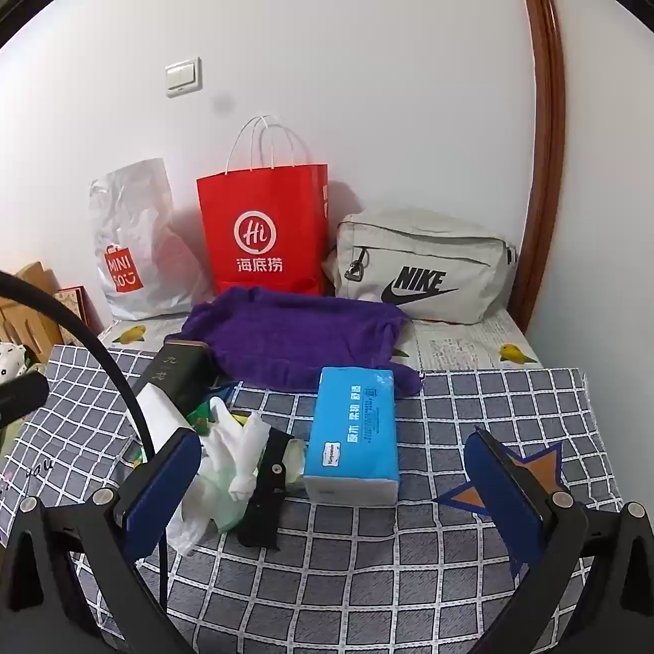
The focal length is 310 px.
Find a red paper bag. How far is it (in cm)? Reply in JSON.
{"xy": [263, 217], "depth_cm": 51.4}
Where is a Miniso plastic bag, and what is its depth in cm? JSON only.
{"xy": [149, 271], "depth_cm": 50.3}
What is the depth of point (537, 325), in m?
0.664
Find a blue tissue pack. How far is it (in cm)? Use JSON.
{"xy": [350, 464], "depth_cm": 26.6}
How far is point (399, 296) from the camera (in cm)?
54.7
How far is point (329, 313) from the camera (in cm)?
57.6
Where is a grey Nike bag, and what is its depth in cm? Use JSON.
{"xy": [439, 266], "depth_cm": 52.8}
